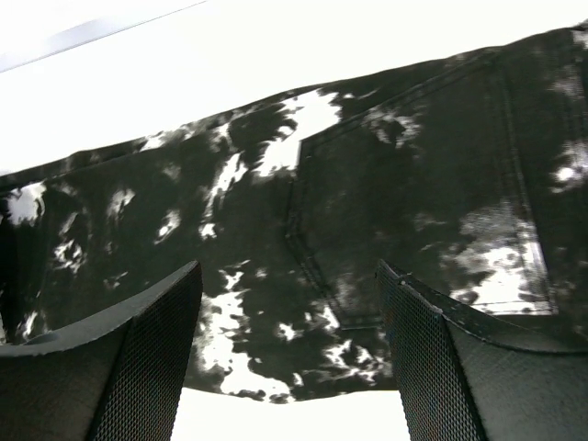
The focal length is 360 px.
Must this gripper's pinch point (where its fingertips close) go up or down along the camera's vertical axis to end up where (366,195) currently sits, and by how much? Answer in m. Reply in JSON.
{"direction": "up", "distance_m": 0.039}

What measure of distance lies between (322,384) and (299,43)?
26.4 cm

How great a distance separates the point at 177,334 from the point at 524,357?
9.8 cm

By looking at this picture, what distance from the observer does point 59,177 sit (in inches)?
13.89

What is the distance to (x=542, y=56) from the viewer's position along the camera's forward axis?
0.227 metres

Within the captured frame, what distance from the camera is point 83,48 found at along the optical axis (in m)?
0.362

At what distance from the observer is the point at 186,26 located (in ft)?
1.066

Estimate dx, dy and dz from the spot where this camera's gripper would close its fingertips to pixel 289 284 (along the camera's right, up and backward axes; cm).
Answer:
(0.0, -2.5, -11.2)

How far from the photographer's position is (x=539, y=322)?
21.2 centimetres

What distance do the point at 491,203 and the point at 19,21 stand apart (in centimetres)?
47.4

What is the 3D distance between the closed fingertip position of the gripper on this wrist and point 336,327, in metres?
0.115

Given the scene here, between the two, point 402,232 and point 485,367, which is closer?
point 485,367

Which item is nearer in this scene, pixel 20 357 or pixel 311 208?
pixel 20 357

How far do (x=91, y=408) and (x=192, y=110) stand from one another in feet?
0.952

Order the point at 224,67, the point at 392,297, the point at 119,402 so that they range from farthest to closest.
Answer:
1. the point at 224,67
2. the point at 392,297
3. the point at 119,402

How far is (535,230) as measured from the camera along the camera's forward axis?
216 millimetres

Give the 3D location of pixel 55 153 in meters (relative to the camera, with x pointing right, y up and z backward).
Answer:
(-0.245, 0.070, -0.368)

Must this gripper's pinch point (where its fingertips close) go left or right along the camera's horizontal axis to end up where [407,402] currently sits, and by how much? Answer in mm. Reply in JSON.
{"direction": "right", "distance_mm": 38}

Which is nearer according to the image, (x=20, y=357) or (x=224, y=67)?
(x=20, y=357)

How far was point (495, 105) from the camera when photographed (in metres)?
0.231

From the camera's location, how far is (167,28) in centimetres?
33.1

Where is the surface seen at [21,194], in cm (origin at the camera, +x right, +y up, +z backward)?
(-28.0, 2.8, -36.8)

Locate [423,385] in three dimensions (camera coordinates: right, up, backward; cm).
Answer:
(3.6, -4.5, -9.8)

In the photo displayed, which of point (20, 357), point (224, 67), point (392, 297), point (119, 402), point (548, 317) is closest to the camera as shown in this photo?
point (20, 357)

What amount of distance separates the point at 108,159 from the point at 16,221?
0.406 feet

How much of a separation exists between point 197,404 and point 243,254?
14.8cm

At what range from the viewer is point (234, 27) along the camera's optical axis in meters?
0.311
